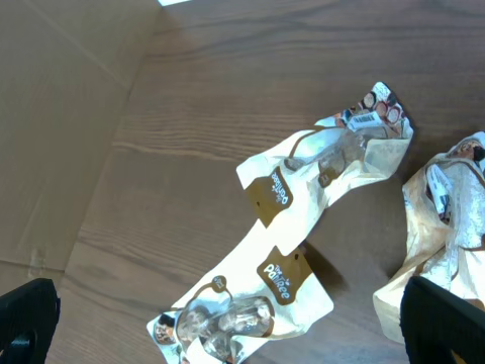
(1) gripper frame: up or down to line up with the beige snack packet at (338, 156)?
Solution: down
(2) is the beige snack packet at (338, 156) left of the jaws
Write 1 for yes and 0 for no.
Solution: 0
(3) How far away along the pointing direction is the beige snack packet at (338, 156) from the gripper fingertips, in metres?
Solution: 0.300
